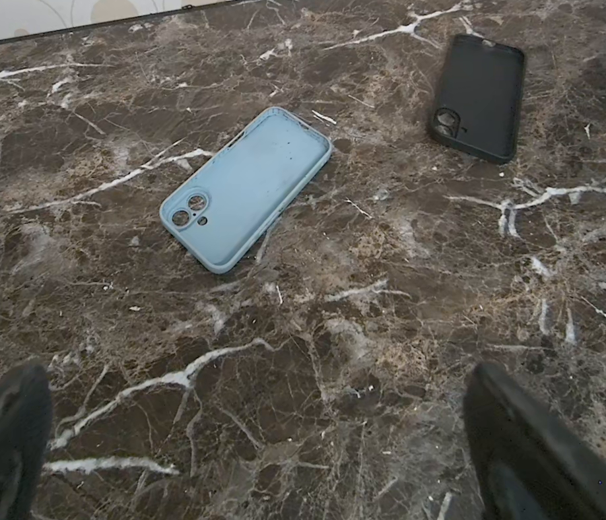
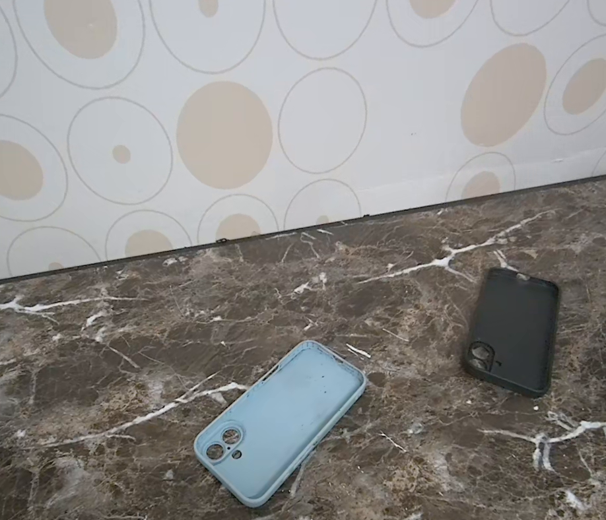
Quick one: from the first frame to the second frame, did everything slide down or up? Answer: Down
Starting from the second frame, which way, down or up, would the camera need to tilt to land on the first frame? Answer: Down
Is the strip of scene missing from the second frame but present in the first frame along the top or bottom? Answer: Bottom
